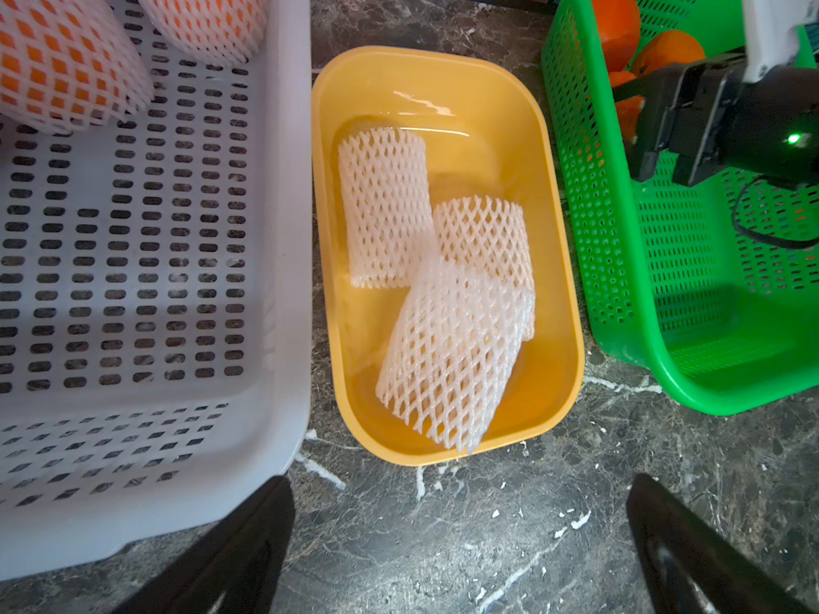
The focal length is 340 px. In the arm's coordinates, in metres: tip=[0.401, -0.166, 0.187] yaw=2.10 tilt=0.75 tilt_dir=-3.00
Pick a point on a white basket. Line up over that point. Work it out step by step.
White basket: at (133, 452)
Where the gripper would land: (390, 430)
Gap right in the picture ≈ -0.119 m
Gap up in the picture ≈ -0.002 m
Picture right, in the arm's axes = (cos(yaw), sin(yaw)) = (cos(2.10), sin(2.10)) = (-0.505, 0.863)
Picture up, in the arm's axes = (-sin(yaw), cos(yaw)) = (-0.863, -0.505)
Move = gap right × picture right + gap up × picture up = -0.119 × (-0.505, 0.863) + (-0.002) × (-0.863, -0.505) = (0.062, -0.102) m
Goal = tip + move = (0.401, -0.166) + (0.062, -0.102) = (0.463, -0.268) m
Length of the move = √(0.062² + (-0.102)²) = 0.119 m
Lined up before the move (within 0.02 m)? 0.119 ≥ 0.02, so no
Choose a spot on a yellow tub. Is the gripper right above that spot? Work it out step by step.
Yellow tub: at (543, 159)
Where the gripper would land: (390, 430)
Gap right in the picture ≈ 0.101 m
Gap up in the picture ≈ 0.174 m
Picture right, in the arm's axes = (cos(yaw), sin(yaw)) = (cos(2.10), sin(2.10)) = (-0.505, 0.863)
Picture up, in the arm's axes = (-sin(yaw), cos(yaw)) = (-0.863, -0.505)
Move = gap right × picture right + gap up × picture up = 0.101 × (-0.505, 0.863) + 0.174 × (-0.863, -0.505) = (-0.201, -0.001) m
Goal = tip + move = (0.401, -0.166) + (-0.201, -0.001) = (0.200, -0.167) m
Length of the move = √((-0.201)² + (-0.001)²) = 0.201 m
Lined up (within 0.02 m)? 0.201 ≥ 0.02, so no
